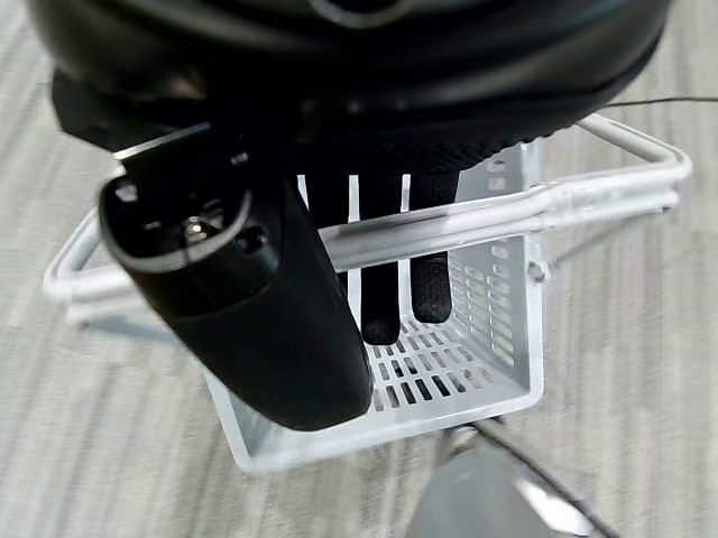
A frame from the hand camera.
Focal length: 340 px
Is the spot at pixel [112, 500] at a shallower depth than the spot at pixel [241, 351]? no
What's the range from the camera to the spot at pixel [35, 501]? The camera sees the spot at pixel [35, 501] at a depth of 581 mm.
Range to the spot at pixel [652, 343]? The depth at the spot at pixel [652, 343] is 639 mm.
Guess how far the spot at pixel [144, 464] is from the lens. The distance from the camera to the spot at pixel [144, 464] comes out to 592 mm.
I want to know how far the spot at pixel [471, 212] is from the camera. The z-distance from the camera to the spot at pixel [471, 212] is 104 mm.
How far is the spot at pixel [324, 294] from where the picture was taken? Relative to the camera, the spot at pixel [324, 294] sits at a depth of 69 mm.
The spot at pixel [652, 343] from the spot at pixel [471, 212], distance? The Euclidean distance from the spot at pixel [652, 343] to the spot at pixel [471, 212] measures 762 mm.
